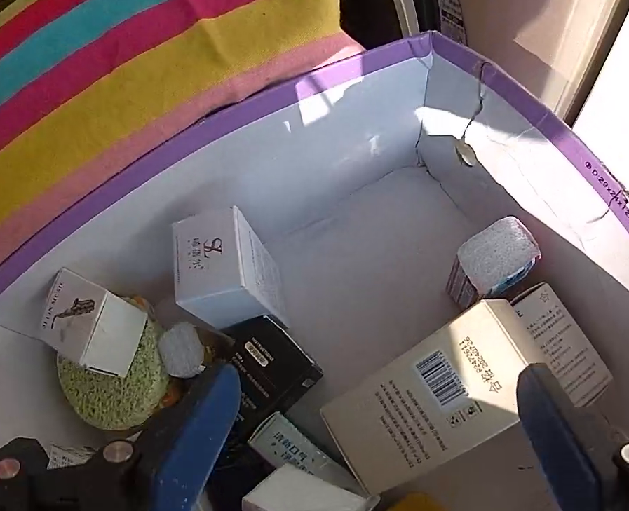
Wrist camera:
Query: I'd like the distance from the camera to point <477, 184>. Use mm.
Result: 242 millimeters
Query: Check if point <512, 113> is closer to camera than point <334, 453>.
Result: yes
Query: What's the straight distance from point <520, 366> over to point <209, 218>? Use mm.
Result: 150 millimeters
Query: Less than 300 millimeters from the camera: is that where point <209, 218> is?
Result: yes
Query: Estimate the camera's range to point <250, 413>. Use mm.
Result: 206 millimeters
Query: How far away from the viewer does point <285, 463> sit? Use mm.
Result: 191 millimeters
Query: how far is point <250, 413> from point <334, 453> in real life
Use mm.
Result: 53 millimeters
